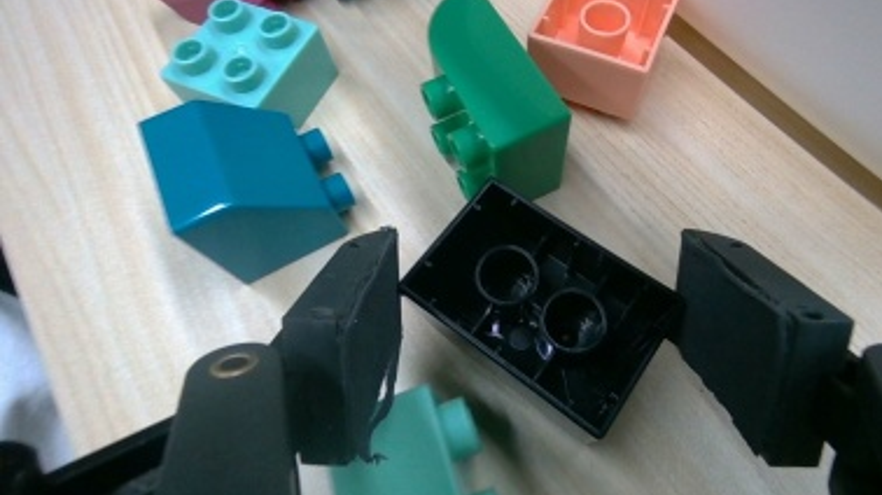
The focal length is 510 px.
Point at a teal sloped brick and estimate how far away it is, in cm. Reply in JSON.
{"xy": [239, 192], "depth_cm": 10.5}
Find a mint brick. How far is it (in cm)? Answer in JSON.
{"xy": [250, 61], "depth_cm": 13.0}
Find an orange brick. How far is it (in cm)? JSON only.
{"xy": [605, 38], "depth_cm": 13.0}
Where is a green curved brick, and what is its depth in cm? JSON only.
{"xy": [502, 92], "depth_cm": 11.1}
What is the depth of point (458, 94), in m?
0.11
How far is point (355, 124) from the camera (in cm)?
14.7
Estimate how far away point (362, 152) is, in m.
0.14
